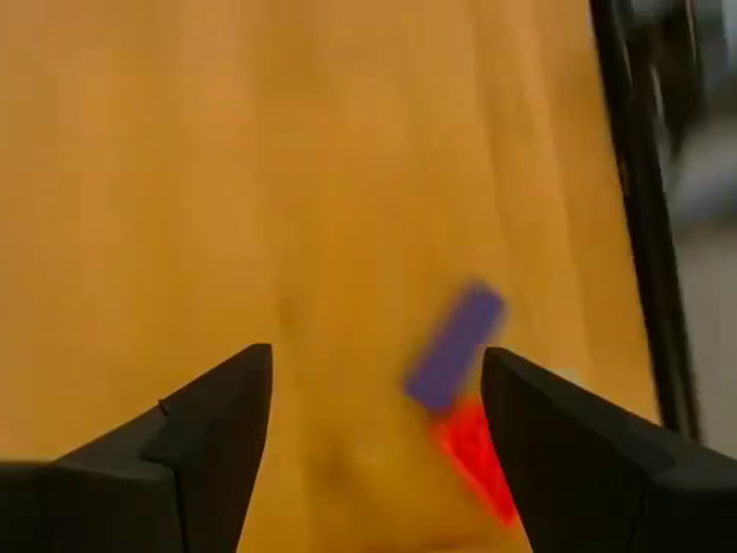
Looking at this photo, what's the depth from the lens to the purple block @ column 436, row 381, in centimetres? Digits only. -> 28.6
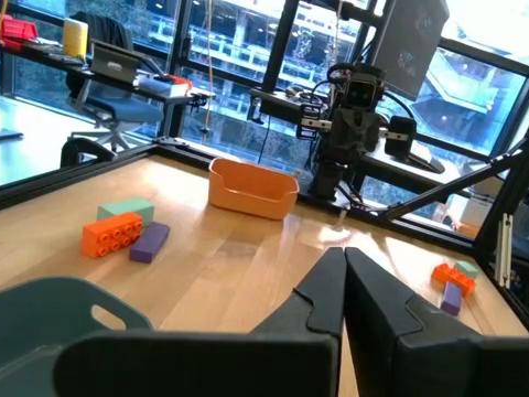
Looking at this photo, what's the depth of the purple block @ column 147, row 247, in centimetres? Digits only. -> 41.3
